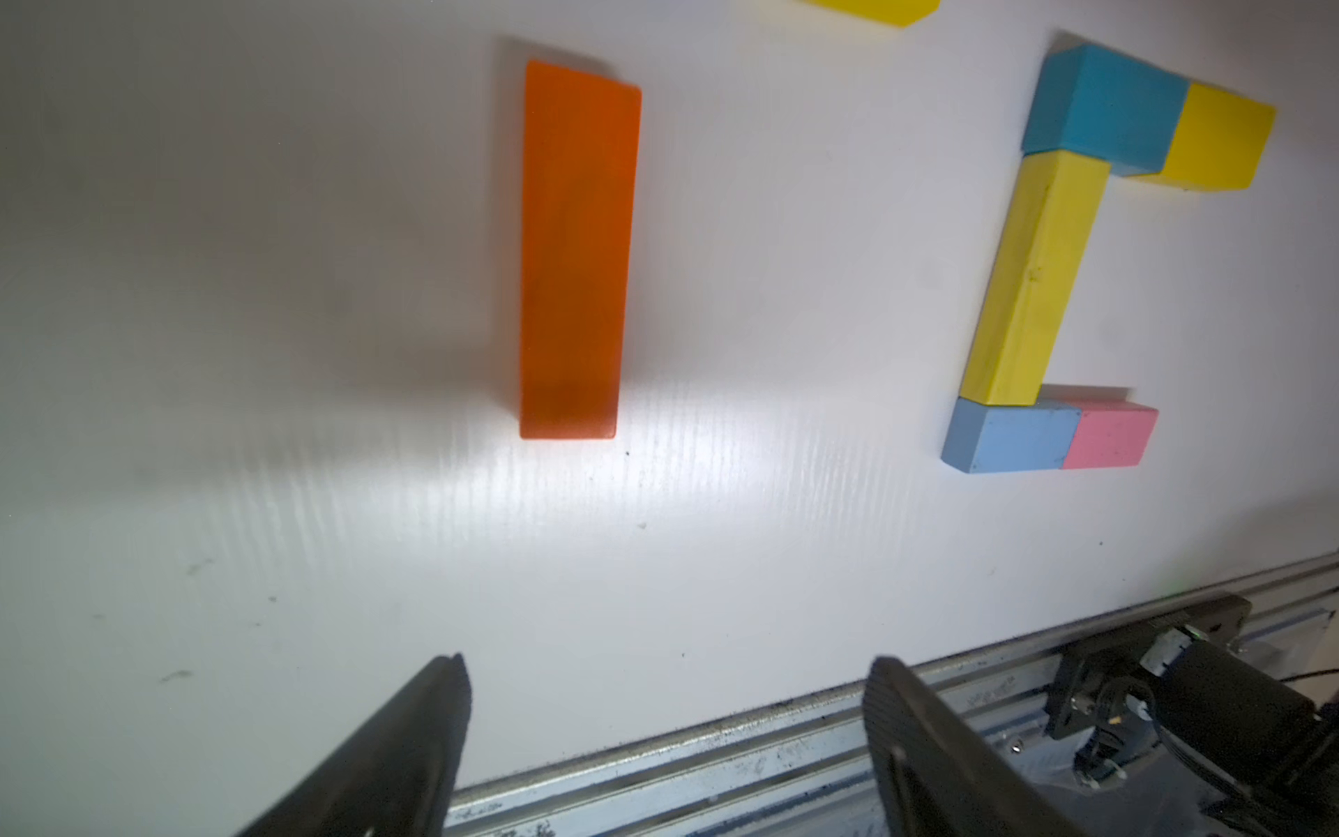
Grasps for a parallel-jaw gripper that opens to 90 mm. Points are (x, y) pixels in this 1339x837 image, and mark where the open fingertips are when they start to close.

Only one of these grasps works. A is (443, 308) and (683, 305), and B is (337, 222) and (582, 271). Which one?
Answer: A

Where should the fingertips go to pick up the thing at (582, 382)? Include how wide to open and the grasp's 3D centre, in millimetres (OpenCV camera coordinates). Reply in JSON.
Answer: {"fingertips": [[477, 262], [656, 281]], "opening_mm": 51, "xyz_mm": [-28, -39, 135]}

